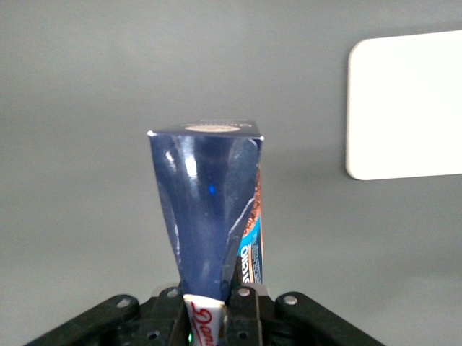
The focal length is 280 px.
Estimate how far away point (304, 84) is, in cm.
53.8
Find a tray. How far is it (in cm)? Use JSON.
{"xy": [404, 108], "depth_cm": 53.9}
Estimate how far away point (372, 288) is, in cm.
66.3
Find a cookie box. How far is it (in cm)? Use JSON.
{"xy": [207, 210], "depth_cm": 11.2}
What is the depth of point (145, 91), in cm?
55.3
